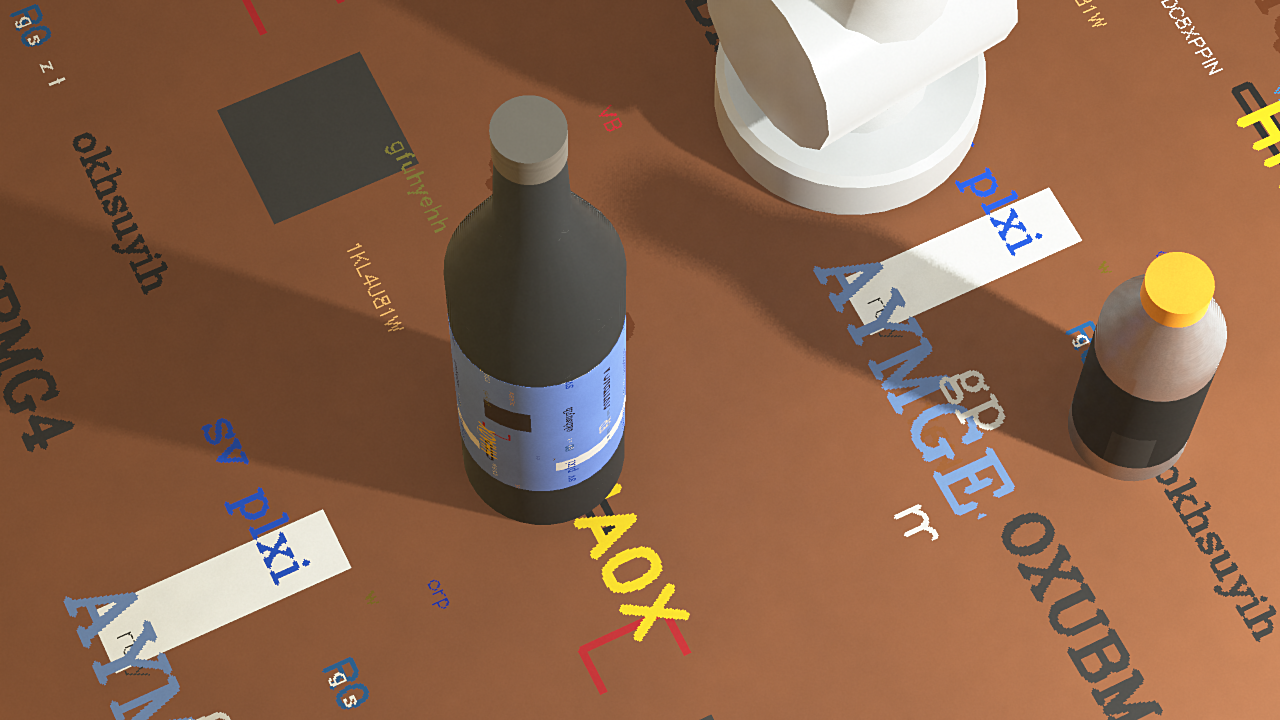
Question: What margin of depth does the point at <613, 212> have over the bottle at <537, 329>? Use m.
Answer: 0.25 metres.

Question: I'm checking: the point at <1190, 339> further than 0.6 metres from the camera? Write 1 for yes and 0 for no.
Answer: 1

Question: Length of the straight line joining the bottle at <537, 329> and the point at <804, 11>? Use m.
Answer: 0.23 metres.

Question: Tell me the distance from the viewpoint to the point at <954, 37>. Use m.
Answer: 1.43 metres.

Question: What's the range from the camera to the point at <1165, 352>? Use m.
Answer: 1.35 metres.

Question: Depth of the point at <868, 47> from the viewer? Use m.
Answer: 1.41 metres.

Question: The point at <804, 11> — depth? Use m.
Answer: 1.39 metres.

